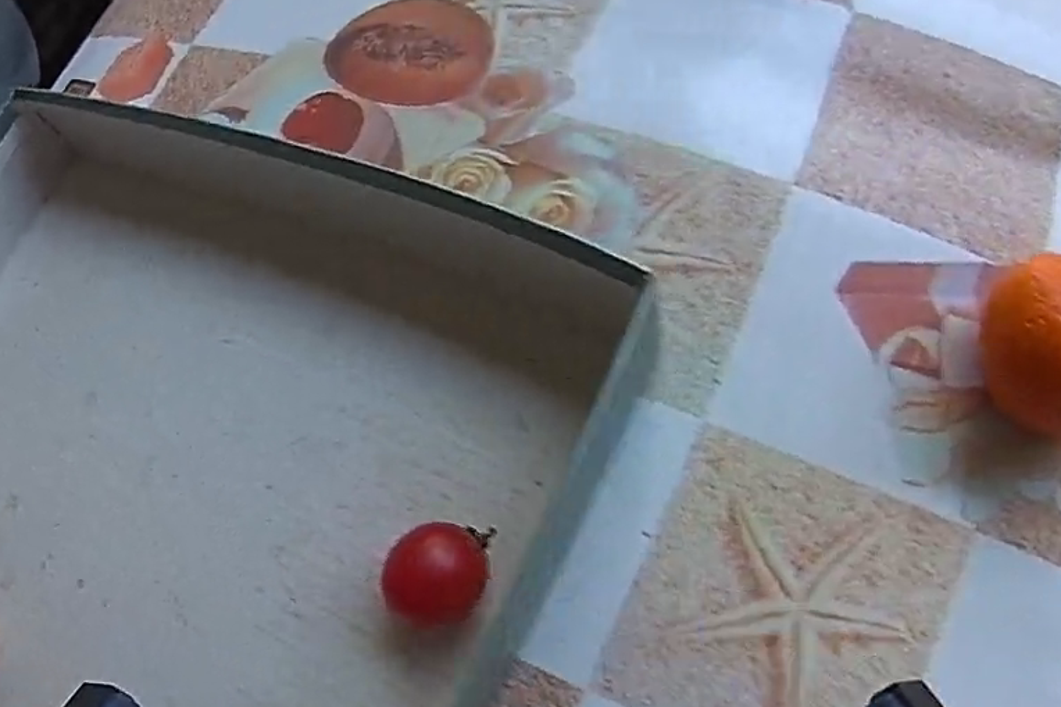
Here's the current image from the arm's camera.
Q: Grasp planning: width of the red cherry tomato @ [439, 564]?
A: In reality, the red cherry tomato @ [439, 564] is 0.022 meters wide.
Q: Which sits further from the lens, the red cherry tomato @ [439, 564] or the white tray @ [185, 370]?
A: Comparing the red cherry tomato @ [439, 564] and the white tray @ [185, 370], the more distant object is the white tray.
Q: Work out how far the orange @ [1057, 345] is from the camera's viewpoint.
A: The orange @ [1057, 345] appears at a camera distance of 0.141 meters.
